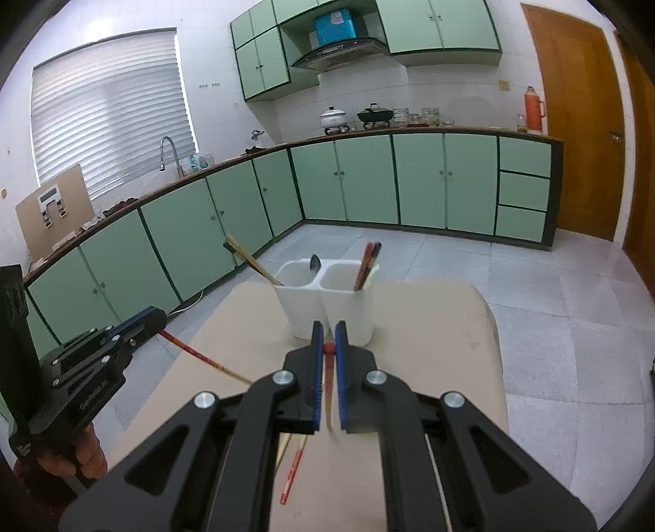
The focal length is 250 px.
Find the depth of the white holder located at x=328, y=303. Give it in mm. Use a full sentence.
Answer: The white holder located at x=328, y=303 sits 360 mm from the camera.
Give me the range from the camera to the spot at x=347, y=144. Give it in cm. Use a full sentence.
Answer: Seen from the camera, the spot at x=347, y=144 lies at a depth of 172 cm.
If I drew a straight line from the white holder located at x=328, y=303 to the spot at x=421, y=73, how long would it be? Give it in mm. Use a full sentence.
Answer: A string stretched from the white holder located at x=328, y=303 to the spot at x=421, y=73 would measure 2163 mm.
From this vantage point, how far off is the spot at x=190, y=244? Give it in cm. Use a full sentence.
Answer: The camera sees the spot at x=190, y=244 at a depth of 142 cm.
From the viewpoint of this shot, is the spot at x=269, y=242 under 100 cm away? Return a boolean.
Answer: False
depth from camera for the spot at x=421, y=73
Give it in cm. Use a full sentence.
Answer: The camera sees the spot at x=421, y=73 at a depth of 151 cm.
